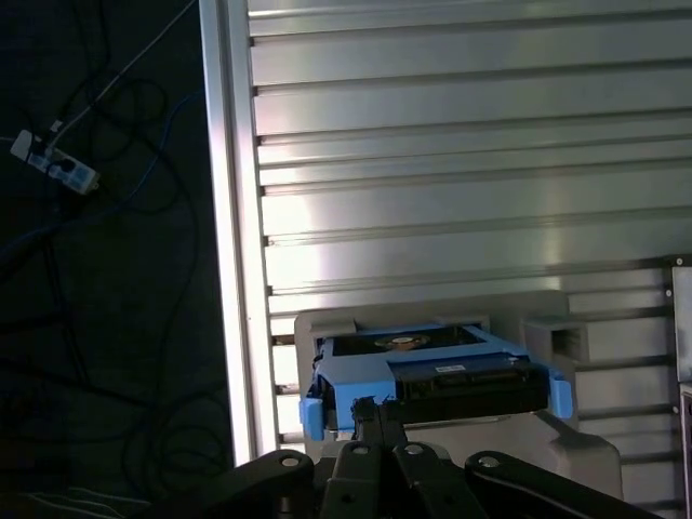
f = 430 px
Question: Pixel column 337, row 201 — depth? Answer in cm.
Answer: 33.7

Question: what depth is pixel column 218, row 252 at
Answer in cm.
Answer: 33.8

Question: How much farther from the camera is pixel column 174, row 362 than pixel column 615, row 70? Answer in cm.
Answer: 80.3

Question: Depth of pixel column 50, row 388 from the viewer? Answer in cm.
Answer: 113.0

Question: Of the two, pixel column 64, row 250 and pixel column 674, row 123, which one is farther back?
Answer: pixel column 64, row 250

Question: How far apart, point to point, are pixel column 64, row 250 and pixel column 337, row 201? Answer in cm.
Answer: 108.3

